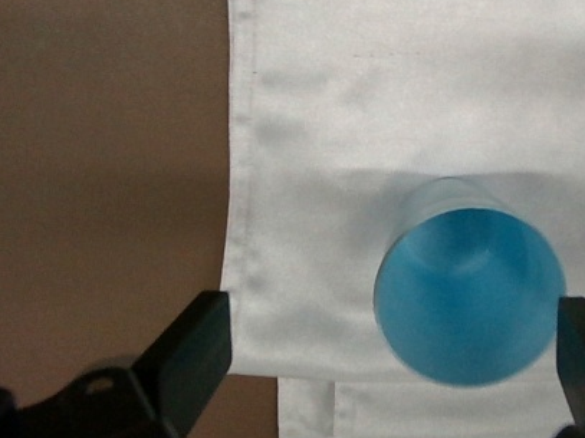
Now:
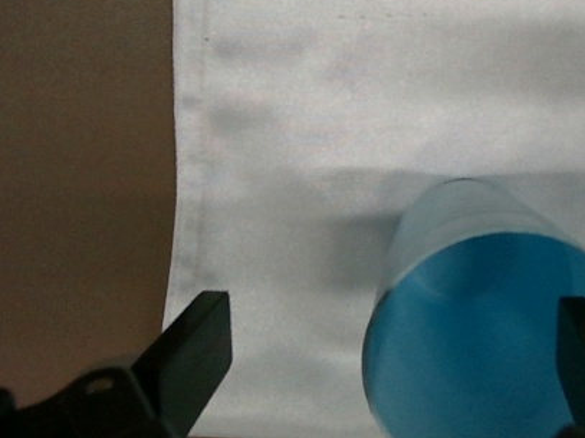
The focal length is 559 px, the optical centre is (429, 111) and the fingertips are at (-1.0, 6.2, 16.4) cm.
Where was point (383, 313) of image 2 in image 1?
[384, 280]
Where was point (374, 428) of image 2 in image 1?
[382, 369]
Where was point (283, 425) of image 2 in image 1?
[311, 365]
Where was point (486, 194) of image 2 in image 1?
[464, 188]
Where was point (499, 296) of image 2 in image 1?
[474, 269]
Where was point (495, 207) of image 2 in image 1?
[469, 195]
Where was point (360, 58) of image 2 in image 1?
[369, 86]
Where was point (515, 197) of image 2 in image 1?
[488, 191]
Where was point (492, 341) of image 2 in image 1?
[469, 298]
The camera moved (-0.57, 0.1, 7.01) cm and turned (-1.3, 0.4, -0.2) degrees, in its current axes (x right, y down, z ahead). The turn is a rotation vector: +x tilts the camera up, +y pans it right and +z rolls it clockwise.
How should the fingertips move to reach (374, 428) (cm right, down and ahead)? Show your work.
Match in image 1: (382, 369)
Lens distortion: small
With the camera's turn undone = (382, 369) rotated by (1.3, -0.4, 0.2) degrees = (378, 354)
Disparity in y = 354 - 428 = -74 px
Pixels from centre = 354 - 111 = 243 px
Depth = (focal length × move down - pixels from centre × move ahead) / disparity = (559 × 0.1 - 243 × 7.01) / (-74) = (55.9 - 1703.43) / (-74) = -1647.53 / (-74) = 22.3 cm
Right of the camera ≈ -2.2 cm
Down from the camera ≈ 12.9 cm
Offset = (right, down, depth) - fingertips = (-2.2, 12.9, 22.3) - (-1.0, 6.2, 16.4) = (-1.2, 6.7, 5.9) cm
If I closed now, would that point be between the fingertips? no
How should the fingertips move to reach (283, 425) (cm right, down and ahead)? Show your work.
Match in image 1: (311, 365)
Lens distortion: small
With the camera's turn undone = (311, 365) rotated by (1.3, -0.4, 0.2) degrees = (307, 350)
Disparity in y = 350 - 425 = -75 px
Pixels from centre = 350 - 111 = 239 px
Depth = (focal length × move down - pixels from centre × move ahead) / disparity = (559 × 0.1 - 239 × 7.01) / (-75) = (55.9 - 1675.39) / (-75) = -1619.49 / (-75) = 21.6 cm
Right of the camera ≈ -5.7 cm
Down from the camera ≈ 12.3 cm
Offset = (right, down, depth) - fingertips = (-5.7, 12.3, 21.6) - (-1.0, 6.2, 16.4) = (-4.7, 6.1, 5.2) cm
If I closed now, would that point be between the fingertips? no
